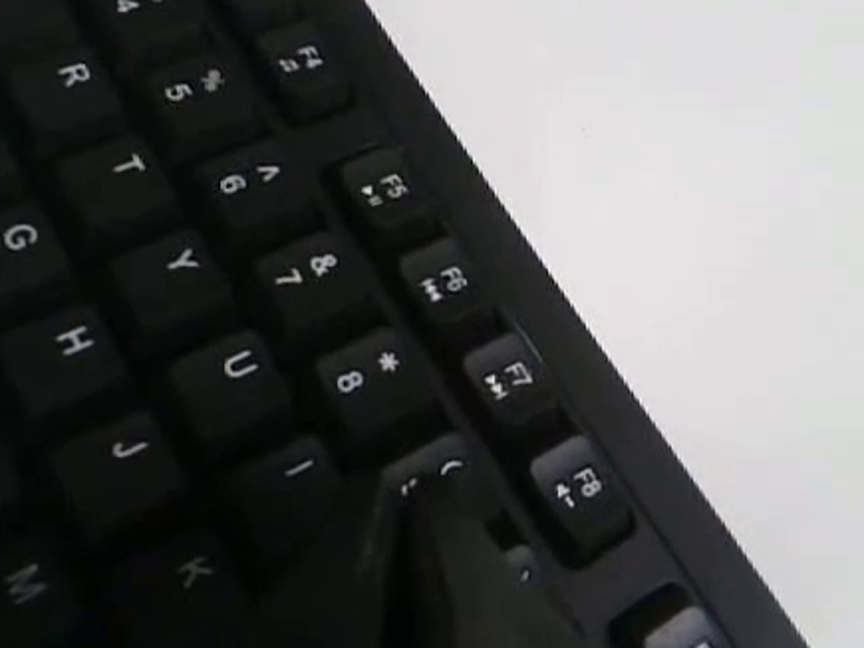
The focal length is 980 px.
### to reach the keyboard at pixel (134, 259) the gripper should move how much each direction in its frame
0.039 meters to the left, 0.032 meters up, 0.040 meters forward

